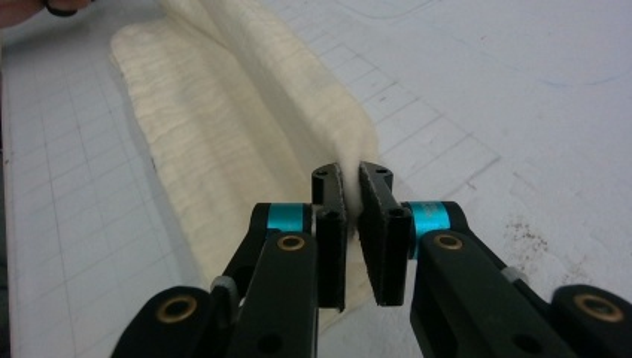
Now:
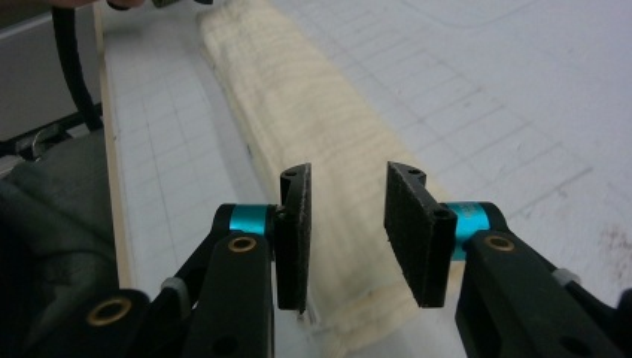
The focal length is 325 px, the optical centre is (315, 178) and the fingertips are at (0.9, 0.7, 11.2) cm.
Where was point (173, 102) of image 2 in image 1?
[76, 116]
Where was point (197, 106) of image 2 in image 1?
[103, 119]
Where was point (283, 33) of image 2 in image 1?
[201, 31]
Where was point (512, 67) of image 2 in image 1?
[427, 58]
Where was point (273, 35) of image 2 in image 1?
[190, 34]
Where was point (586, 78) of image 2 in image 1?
[497, 65]
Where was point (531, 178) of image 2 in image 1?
[442, 172]
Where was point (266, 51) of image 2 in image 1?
[181, 53]
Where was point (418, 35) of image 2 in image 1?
[337, 28]
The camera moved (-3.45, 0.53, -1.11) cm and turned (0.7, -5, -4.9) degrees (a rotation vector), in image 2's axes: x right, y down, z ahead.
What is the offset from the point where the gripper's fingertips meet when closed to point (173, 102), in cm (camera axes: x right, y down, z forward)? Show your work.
In image 1: (76, 116)
Lens distortion: small
With the camera's turn undone = (76, 116) rotated by (-0.7, 5, 4.9) degrees = (123, 106)
Disparity in x = 123 - 173 = -50 px
Pixels from centre = 123 - 315 = -192 px
Depth = (focal length * move right - pixels from centre * move ahead) / disparity = (325 * (-3.45) - (-192) * (-1.11)) / (-50) = (-1121.25 - 213.12) / (-50) = -1334.37 / (-50) = 26.7 cm
Right of the camera = (x - centre x) * depth / focal length = (173 - 315) * 26.7 / 325 = -11.7 cm
Down from the camera = (y - centre y) * depth / focal length = (102 - 178) * 26.7 / 325 = -6.2 cm
From the fingertips = (right, down, depth) - fingertips = (-11.7, -6.2, 26.7) - (0.9, 0.7, 11.2) = (-12.6, -6.9, 15.5) cm
Between the fingers? no
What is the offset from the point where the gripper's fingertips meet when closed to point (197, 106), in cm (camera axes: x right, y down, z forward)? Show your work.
In image 1: (103, 119)
Lens distortion: small
With the camera's turn undone = (103, 119) rotated by (-0.7, 5, 4.9) degrees = (147, 110)
Disparity in x = 147 - 197 = -50 px
Pixels from centre = 147 - 315 = -168 px
Depth = (focal length * move right - pixels from centre * move ahead) / disparity = (325 * (-3.45) - (-168) * (-1.11)) / (-50) = (-1121.25 - 186.48) / (-50) = -1307.73 / (-50) = 26.2 cm
Right of the camera = (x - centre x) * depth / focal length = (197 - 315) * 26.2 / 325 = -9.5 cm
Down from the camera = (y - centre y) * depth / focal length = (106 - 178) * 26.2 / 325 = -5.8 cm
From the fingertips = (right, down, depth) - fingertips = (-9.5, -5.8, 26.2) - (0.9, 0.7, 11.2) = (-10.4, -6.5, 15.0) cm
Between the fingers? no
